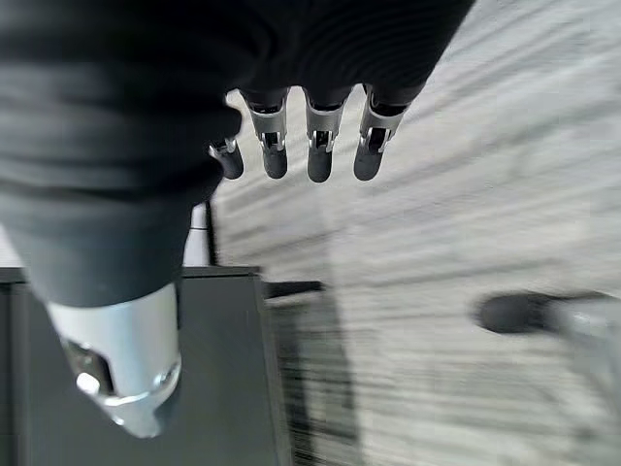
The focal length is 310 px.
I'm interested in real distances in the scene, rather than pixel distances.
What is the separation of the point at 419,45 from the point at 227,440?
532 millimetres

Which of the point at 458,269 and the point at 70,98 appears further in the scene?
the point at 458,269

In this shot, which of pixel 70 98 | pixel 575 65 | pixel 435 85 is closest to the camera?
pixel 70 98

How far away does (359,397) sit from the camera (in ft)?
2.37

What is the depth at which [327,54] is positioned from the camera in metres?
0.07

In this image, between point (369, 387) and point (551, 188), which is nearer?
point (551, 188)

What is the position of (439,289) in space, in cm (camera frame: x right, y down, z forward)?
(28.9, 8.7, 62.3)

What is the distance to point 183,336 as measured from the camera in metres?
0.44

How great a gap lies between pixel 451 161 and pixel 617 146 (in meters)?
0.24

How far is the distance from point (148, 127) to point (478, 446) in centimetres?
74.0

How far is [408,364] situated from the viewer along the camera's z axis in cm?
65.4

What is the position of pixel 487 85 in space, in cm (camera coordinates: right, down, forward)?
(36.6, -30.9, 58.9)

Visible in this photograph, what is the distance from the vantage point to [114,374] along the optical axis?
0.07 m

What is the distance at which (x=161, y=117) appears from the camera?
0.180 feet

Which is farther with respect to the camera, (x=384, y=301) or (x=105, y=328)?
(x=384, y=301)

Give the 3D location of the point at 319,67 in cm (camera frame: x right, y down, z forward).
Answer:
(0.6, -4.3, 7.4)

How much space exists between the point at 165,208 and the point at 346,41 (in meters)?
0.05

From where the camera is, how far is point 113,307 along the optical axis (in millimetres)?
66

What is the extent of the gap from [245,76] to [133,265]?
0.05 m

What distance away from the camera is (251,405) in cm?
50.6

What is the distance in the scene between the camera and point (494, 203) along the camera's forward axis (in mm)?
573

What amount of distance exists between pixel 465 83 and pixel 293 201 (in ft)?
1.57

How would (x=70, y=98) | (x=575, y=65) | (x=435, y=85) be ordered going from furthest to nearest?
(x=435, y=85), (x=575, y=65), (x=70, y=98)
